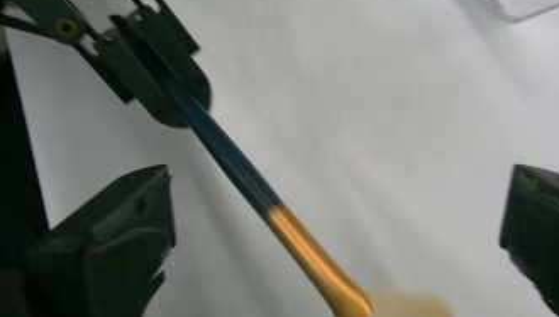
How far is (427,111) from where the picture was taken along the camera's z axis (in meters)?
0.200

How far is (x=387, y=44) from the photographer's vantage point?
215 millimetres

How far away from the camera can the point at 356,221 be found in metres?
0.189

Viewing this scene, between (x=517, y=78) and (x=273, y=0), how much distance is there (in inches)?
5.96

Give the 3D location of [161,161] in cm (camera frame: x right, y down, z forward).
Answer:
(-6.5, 0.2, 21.0)

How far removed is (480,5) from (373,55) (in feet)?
0.239

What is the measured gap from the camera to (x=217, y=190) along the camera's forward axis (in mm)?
202

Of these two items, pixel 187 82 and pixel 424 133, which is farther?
pixel 424 133

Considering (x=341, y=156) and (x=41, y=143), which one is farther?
(x=41, y=143)

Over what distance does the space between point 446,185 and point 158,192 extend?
0.504ft

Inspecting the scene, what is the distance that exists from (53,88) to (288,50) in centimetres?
14.5

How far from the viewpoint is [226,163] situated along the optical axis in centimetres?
11.1

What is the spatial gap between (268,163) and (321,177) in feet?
0.097

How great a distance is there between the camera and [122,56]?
0.121 m

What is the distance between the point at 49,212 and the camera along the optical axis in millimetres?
209

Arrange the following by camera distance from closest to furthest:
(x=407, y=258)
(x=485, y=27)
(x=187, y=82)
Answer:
(x=187, y=82)
(x=407, y=258)
(x=485, y=27)

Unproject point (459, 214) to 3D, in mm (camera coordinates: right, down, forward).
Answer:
(93, 29, 183)

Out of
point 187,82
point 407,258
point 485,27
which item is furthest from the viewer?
point 485,27

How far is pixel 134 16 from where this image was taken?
120mm

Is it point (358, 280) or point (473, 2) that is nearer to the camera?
point (358, 280)

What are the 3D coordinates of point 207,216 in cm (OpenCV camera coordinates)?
(-3.8, 3.1, 19.9)

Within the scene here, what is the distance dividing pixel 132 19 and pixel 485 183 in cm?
17.7

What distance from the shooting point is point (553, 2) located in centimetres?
20.9
